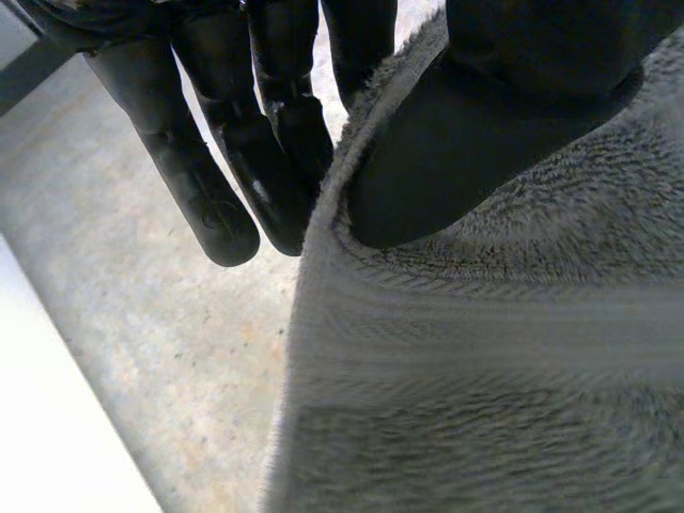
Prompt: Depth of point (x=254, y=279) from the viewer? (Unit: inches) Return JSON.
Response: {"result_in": 27.4}

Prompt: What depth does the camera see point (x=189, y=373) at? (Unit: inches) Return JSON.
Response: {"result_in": 26.9}

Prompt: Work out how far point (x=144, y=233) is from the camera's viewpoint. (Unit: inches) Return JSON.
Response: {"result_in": 30.8}

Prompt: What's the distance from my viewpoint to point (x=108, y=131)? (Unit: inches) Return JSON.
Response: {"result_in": 34.6}

